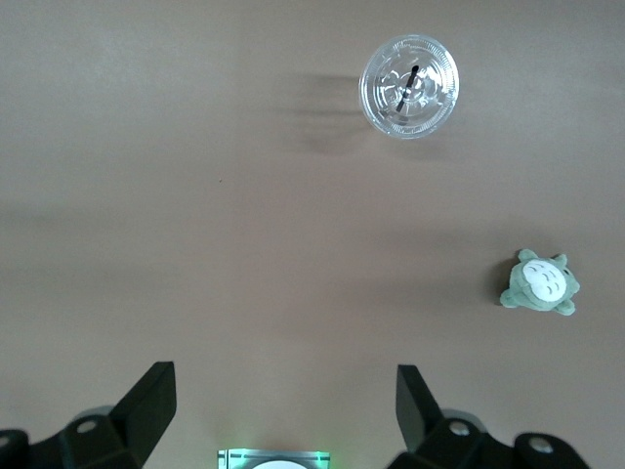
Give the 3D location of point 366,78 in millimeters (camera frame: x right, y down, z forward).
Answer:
(51, -155, 370)

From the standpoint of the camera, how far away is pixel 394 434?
25.55 inches

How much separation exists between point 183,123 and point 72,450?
47.5cm

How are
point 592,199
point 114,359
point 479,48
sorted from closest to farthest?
point 479,48 → point 592,199 → point 114,359

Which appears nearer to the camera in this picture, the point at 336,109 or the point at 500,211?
the point at 336,109

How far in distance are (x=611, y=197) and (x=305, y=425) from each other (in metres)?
0.599

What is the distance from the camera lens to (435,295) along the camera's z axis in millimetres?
586

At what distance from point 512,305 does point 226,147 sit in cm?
48.2

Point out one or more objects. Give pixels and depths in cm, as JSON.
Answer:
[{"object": "grey-green plush", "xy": [539, 281], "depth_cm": 52.5}]

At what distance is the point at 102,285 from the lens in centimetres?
56.1

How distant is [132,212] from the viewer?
53.5 centimetres

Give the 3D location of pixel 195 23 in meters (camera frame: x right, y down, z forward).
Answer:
(-0.152, -0.270, 0.478)

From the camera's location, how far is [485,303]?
59.2cm

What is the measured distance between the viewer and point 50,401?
0.607 m

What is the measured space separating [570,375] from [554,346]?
0.068m

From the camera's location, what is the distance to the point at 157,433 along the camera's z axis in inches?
5.30

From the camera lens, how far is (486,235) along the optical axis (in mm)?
564

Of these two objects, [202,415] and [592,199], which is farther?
[202,415]
